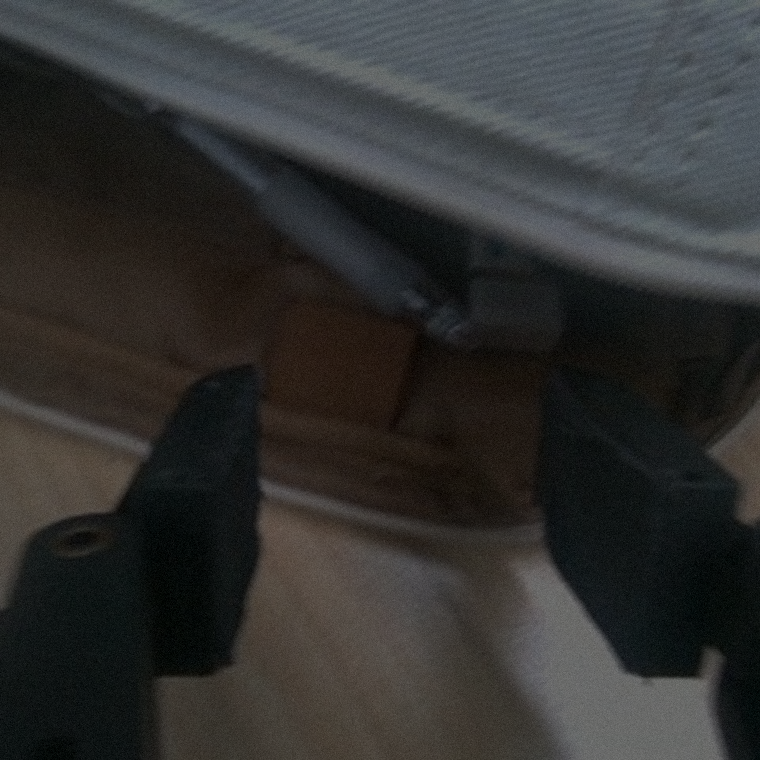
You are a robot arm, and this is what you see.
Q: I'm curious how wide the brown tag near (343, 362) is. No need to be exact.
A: 3 centimeters
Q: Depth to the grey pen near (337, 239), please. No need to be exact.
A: 14 centimeters
